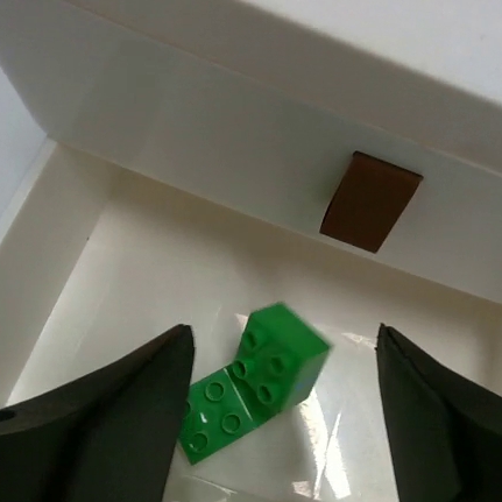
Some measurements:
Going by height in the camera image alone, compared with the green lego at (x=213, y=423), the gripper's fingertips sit higher.
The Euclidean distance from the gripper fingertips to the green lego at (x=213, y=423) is 3.1 in.
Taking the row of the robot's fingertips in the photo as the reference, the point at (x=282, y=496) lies below it.
